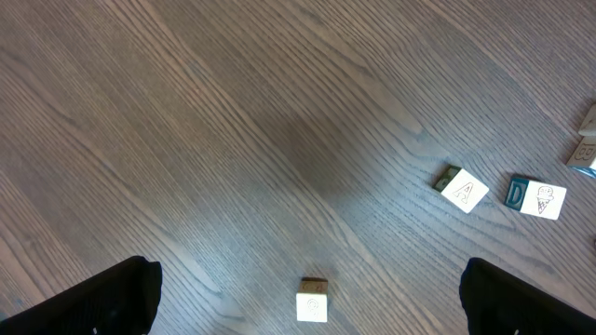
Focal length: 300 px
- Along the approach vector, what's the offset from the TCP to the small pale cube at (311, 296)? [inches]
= 5.7
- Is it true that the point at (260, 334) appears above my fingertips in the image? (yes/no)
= no
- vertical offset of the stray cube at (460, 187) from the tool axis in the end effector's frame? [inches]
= 2.5 down
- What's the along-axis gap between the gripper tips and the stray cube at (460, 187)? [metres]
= 0.165
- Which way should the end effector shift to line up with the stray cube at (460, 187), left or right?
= right
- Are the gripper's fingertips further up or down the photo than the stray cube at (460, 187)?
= down
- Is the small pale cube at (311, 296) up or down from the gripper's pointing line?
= down
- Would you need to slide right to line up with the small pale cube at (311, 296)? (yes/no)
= yes
